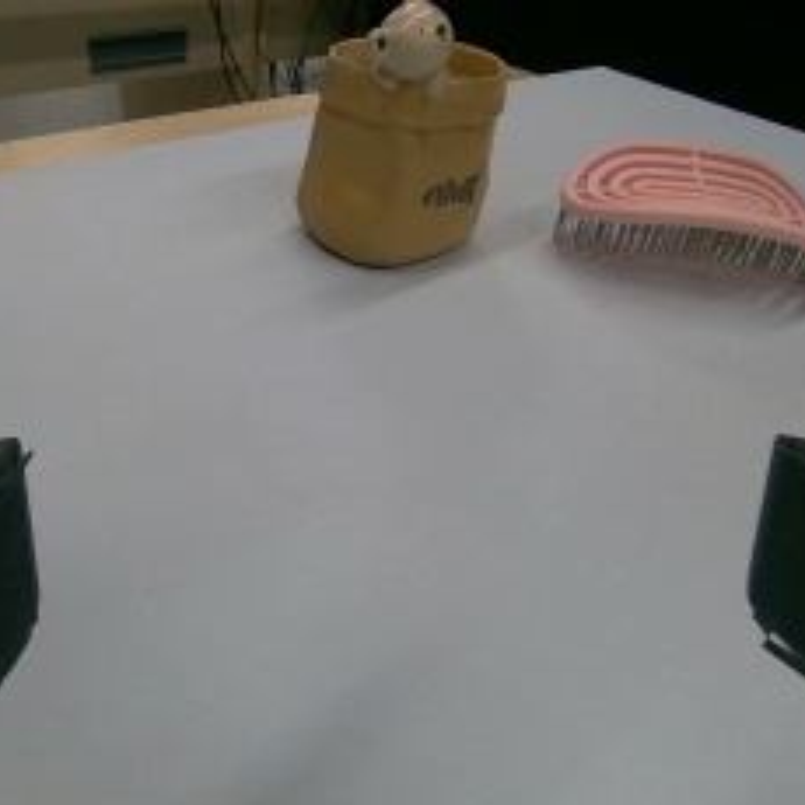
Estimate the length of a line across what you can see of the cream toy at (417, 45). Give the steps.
True span ~ 2.9 cm
Edges: (368, 38), (448, 50)
Span in pixels = sqrt((448 - 368)**2 + (50 - 38)**2) = 81 px
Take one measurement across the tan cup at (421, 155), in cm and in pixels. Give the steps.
True span ~ 7.5 cm
Edges: (313, 134), (488, 169)
Span in pixels = sqrt((488 - 313)**2 + (169 - 134)**2) = 178 px
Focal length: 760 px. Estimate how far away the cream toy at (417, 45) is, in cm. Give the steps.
Depth = focal length * true span / span in pixels = 760 * 2.9 / 81 = 27.2 cm
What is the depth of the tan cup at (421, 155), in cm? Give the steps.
Depth = focal length * true span / span in pixels = 760 * 7.5 / 178 = 32.0 cm
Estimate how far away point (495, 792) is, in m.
0.155
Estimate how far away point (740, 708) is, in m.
0.175
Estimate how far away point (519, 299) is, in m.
0.320
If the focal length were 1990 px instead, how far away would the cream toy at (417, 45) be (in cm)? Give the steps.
Depth = focal length * true span / span in pixels = 1990 * 2.9 / 81 = 71.2 cm
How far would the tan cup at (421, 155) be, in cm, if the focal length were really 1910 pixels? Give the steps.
Depth = focal length * true span / span in pixels = 1910 * 7.5 / 178 = 80.5 cm
